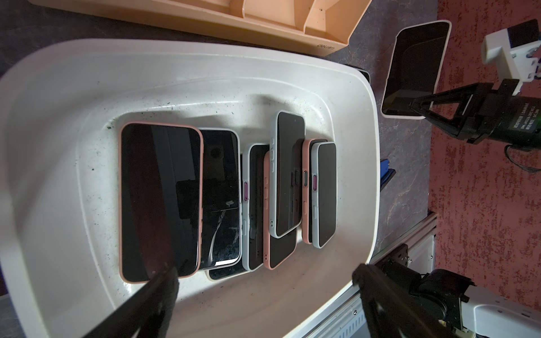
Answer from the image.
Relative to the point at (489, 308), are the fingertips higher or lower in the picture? In the picture, the fingertips appear higher than the point at (489, 308).
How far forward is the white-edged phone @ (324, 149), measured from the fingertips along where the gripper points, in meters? The white-edged phone @ (324, 149): 0.198 meters.
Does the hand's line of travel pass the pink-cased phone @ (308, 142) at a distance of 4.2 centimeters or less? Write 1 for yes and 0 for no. 0
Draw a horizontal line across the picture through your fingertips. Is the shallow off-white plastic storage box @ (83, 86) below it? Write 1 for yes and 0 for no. 0.
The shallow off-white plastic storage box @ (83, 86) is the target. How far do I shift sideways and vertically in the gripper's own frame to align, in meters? The gripper should go 0.129 meters to the left and 0.076 meters up.
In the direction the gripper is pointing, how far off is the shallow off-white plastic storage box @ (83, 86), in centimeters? It's 8.0 centimeters.
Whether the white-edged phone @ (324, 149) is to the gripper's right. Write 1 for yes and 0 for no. 1
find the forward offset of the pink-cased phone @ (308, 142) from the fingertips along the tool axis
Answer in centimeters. The pink-cased phone @ (308, 142) is 19.1 centimeters ahead.
